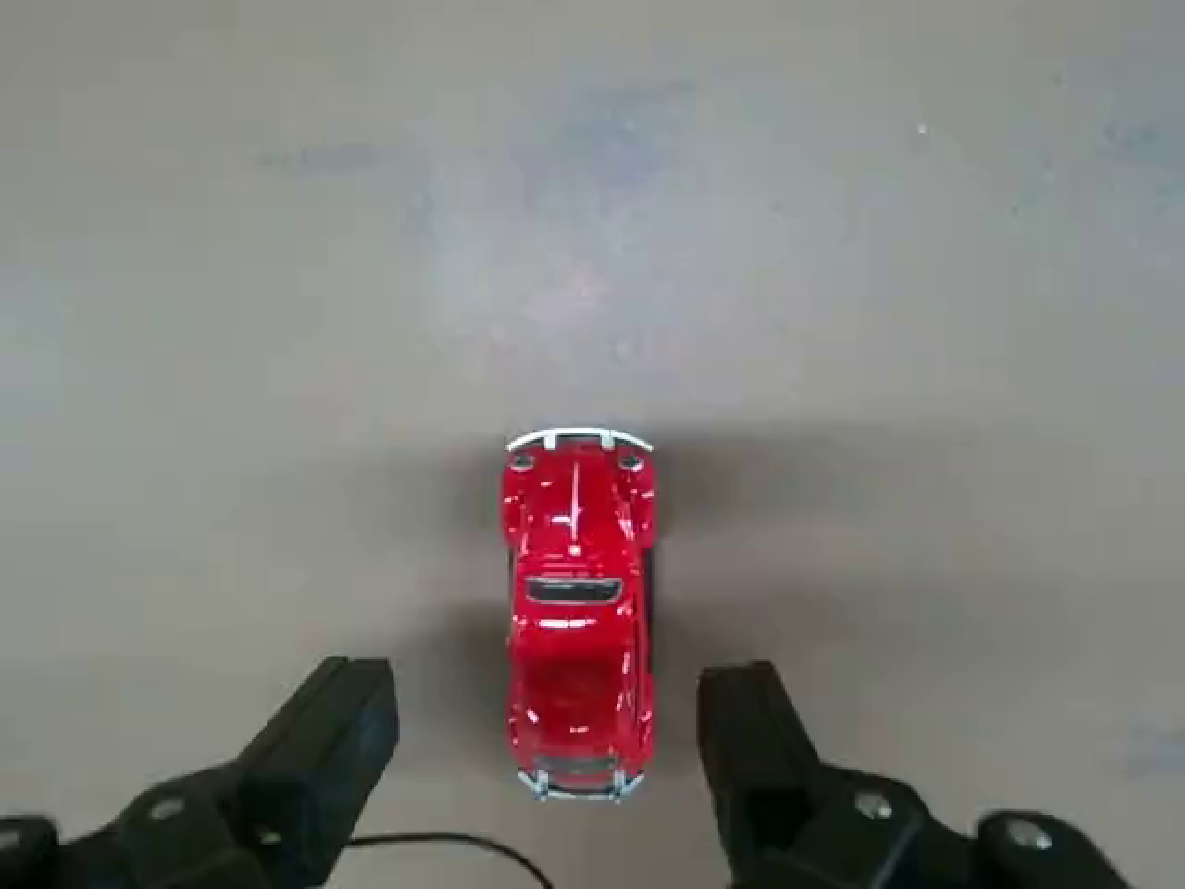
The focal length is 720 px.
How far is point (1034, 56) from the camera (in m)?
0.205
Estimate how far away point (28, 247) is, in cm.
22.3
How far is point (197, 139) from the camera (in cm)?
21.7
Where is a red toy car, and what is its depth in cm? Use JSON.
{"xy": [578, 486], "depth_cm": 19.9}
